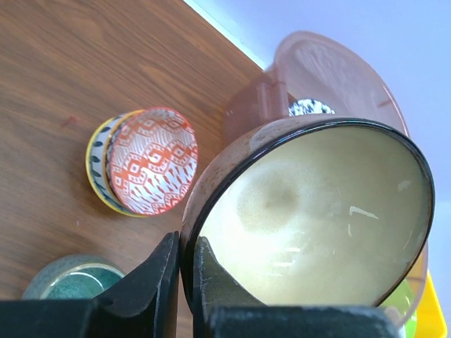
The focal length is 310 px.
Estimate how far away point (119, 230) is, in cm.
38.7
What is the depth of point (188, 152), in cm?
37.1
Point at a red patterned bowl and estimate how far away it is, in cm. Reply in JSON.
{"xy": [153, 161], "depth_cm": 37.9}
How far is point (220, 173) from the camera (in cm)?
12.6
